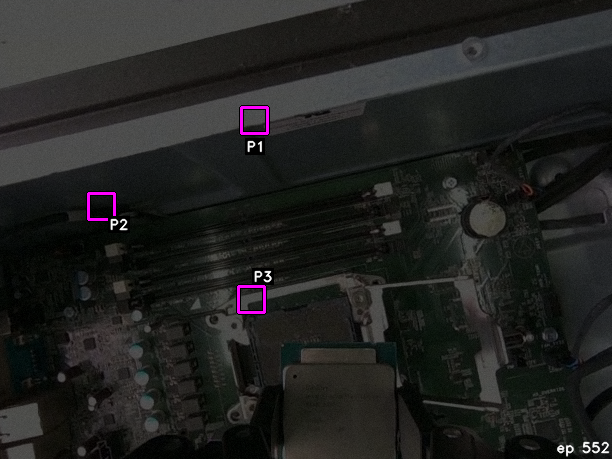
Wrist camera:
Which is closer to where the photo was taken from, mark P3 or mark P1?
mark P1
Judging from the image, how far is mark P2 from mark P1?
about 14.3 centimetres
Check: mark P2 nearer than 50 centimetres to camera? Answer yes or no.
yes
